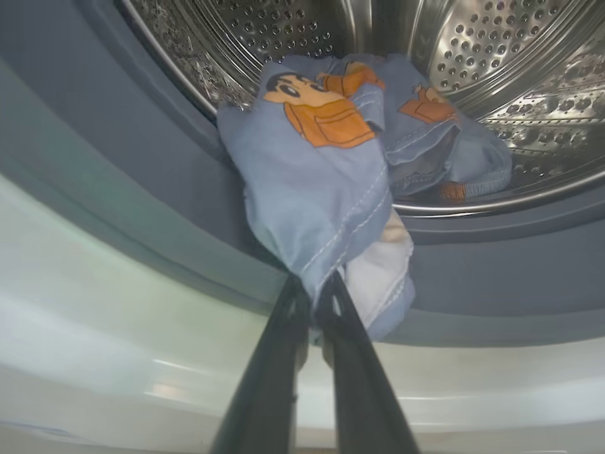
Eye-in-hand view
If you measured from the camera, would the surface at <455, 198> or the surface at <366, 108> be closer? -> surface at <366, 108>
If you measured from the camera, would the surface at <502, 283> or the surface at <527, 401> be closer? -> surface at <502, 283>
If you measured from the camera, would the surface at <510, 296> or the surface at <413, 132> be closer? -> surface at <510, 296>
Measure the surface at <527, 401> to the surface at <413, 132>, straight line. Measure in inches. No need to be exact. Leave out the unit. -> 7
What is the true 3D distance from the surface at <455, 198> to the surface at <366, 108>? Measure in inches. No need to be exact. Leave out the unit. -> 3
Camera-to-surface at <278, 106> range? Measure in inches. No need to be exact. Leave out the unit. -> 5
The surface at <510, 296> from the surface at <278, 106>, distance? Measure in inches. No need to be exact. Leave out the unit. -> 5
